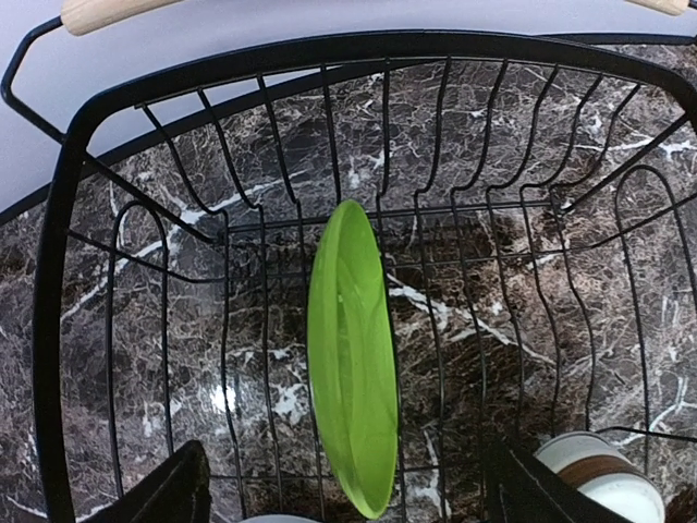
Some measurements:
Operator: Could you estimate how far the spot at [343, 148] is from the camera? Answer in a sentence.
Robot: The camera is 28.7 centimeters from the spot at [343, 148].
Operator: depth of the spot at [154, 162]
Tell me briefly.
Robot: Approximately 29.9 centimeters.
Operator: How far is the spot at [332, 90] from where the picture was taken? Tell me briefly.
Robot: About 30.3 centimeters from the camera.
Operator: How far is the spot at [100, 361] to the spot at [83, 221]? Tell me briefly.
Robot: Around 13.0 centimeters.
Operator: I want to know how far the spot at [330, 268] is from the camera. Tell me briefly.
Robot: 12.7 centimeters or so.
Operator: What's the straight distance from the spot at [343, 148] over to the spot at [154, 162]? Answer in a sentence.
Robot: That's roughly 16.9 centimeters.
